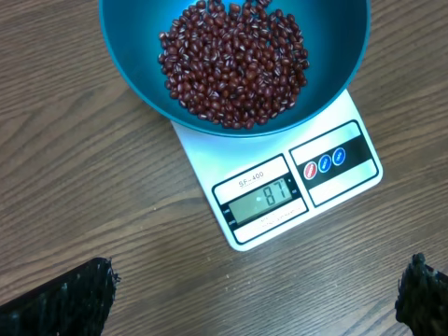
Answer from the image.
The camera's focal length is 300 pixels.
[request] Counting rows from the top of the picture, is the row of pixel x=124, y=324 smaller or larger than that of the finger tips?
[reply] Larger
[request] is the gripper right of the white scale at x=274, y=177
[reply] No
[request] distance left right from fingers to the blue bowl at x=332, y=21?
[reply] Right by 5.4 cm
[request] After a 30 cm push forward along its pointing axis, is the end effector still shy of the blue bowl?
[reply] No
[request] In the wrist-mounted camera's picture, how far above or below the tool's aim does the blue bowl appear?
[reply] Up by 7.2 cm
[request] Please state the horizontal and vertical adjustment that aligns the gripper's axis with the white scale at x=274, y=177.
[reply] Right by 1.1 cm; down by 4.9 cm
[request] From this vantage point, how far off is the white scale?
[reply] 26.0 cm
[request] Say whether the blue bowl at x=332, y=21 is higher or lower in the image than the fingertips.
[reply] Higher
